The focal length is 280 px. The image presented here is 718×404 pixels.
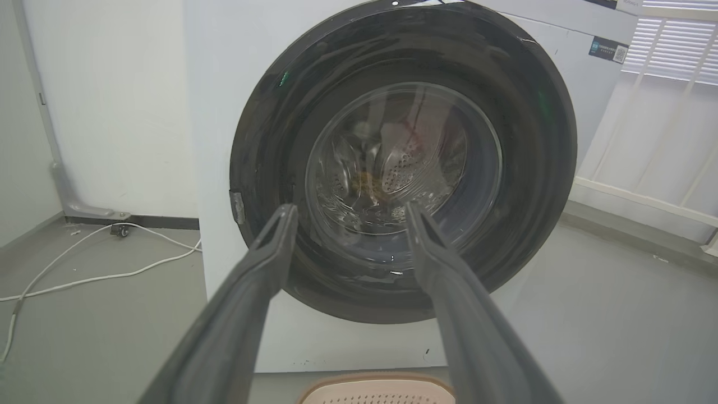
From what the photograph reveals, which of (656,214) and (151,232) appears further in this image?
(656,214)

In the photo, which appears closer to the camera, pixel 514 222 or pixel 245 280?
pixel 245 280

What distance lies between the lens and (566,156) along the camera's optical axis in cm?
39.5

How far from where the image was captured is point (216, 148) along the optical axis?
0.376m

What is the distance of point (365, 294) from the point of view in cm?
48.7

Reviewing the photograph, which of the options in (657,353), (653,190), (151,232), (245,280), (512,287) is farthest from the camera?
(653,190)

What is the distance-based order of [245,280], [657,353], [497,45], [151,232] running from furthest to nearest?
[151,232] > [657,353] > [497,45] > [245,280]

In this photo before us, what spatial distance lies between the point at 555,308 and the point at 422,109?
0.908 meters

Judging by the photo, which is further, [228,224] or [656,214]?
[656,214]

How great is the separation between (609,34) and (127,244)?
4.609 feet

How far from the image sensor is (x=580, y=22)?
1.278 ft

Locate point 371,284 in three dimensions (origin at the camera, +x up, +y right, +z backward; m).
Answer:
(-0.162, 0.023, -0.489)

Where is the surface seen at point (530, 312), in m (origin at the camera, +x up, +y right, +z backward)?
(-0.388, 0.560, -0.877)

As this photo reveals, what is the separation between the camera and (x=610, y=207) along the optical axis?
1494 millimetres

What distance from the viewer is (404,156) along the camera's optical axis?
18.63 inches

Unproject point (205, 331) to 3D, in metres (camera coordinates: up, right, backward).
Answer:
(-0.032, -0.035, -0.062)

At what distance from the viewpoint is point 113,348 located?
61.4 centimetres

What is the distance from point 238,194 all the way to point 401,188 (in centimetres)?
27.2

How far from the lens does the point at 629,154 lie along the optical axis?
1371mm

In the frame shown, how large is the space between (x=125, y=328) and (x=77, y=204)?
63.2cm

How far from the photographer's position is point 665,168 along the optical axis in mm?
1278

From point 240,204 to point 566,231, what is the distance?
5.375ft

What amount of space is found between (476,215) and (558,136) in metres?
0.168
